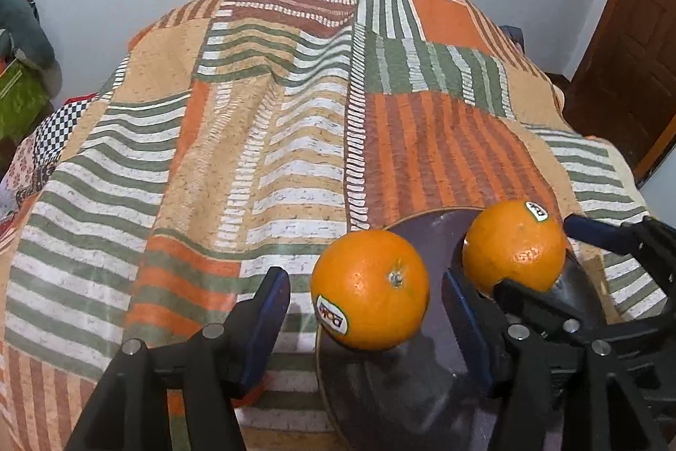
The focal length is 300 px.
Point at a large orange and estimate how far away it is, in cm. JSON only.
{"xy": [370, 280], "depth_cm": 13.1}
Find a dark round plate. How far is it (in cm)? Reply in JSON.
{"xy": [408, 408], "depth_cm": 13.2}
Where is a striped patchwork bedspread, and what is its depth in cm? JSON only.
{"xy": [281, 117], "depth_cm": 27.0}
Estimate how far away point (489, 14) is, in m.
1.242
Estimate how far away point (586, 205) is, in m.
0.234
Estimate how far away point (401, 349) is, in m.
0.155
